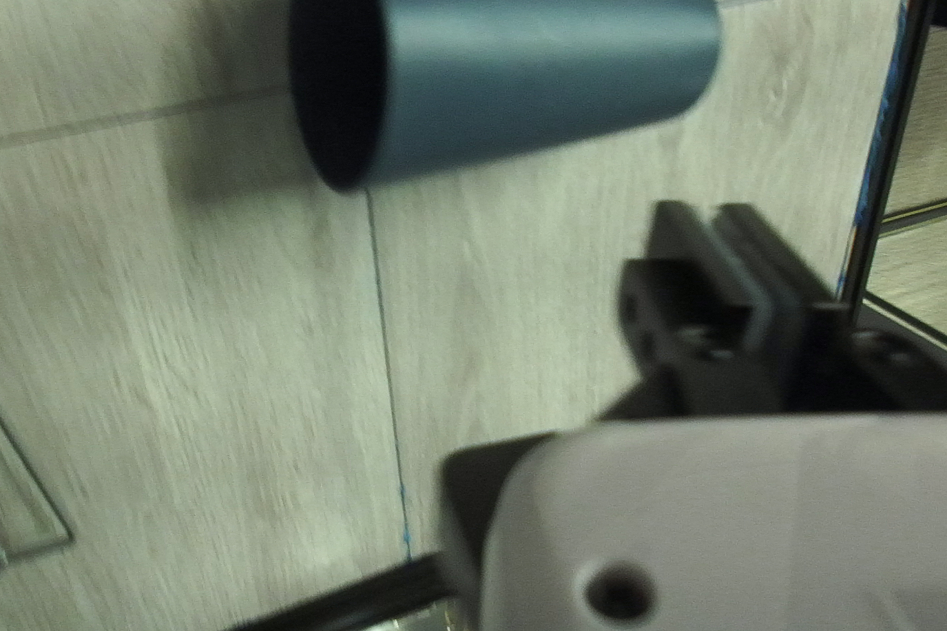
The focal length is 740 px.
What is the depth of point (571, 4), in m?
0.240
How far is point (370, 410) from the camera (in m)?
0.379
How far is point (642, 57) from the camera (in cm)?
25.9
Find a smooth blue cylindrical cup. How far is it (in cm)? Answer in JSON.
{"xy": [486, 51], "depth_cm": 22.2}
